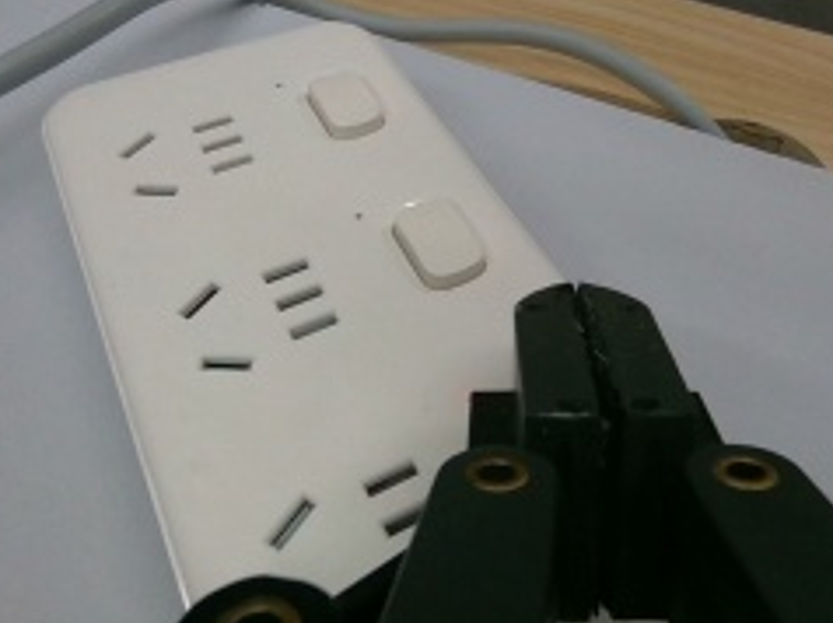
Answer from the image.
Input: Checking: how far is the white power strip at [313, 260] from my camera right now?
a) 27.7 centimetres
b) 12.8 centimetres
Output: b
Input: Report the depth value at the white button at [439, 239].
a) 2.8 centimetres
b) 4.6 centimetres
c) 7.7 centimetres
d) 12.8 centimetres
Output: d
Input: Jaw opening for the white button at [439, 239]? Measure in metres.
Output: 0.012 metres.
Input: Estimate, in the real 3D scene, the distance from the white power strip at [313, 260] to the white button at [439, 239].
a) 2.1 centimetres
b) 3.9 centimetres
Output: a
